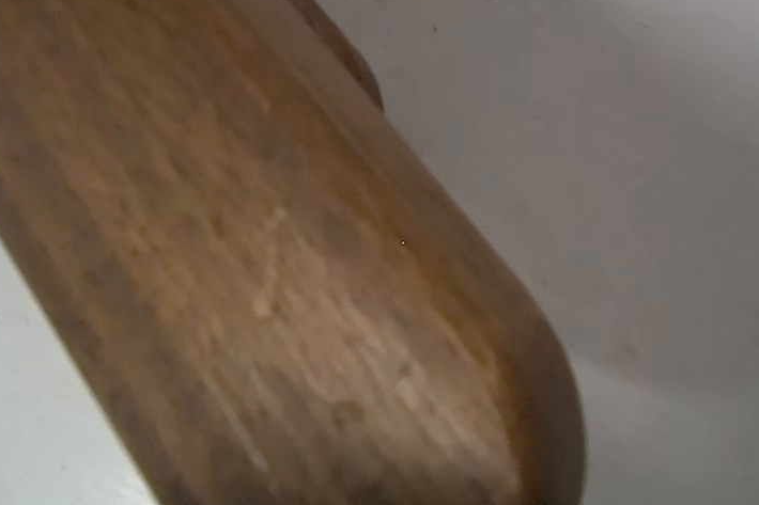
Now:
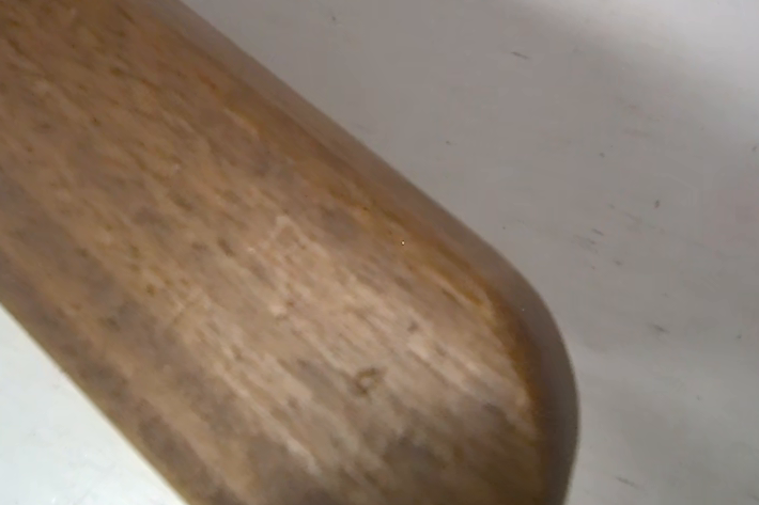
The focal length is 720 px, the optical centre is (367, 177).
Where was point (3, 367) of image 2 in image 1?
hidden
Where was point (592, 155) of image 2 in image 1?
out of view
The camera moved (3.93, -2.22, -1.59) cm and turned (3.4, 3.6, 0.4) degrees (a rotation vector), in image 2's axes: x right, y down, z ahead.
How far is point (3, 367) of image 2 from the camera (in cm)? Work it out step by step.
Same point in image 1: hidden, so can't triangulate
Estimated depth ≈ 19.0 cm
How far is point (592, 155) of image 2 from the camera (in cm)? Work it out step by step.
Same point in image 1: out of view, so can't triangulate
Estimated depth ≈ 16.8 cm
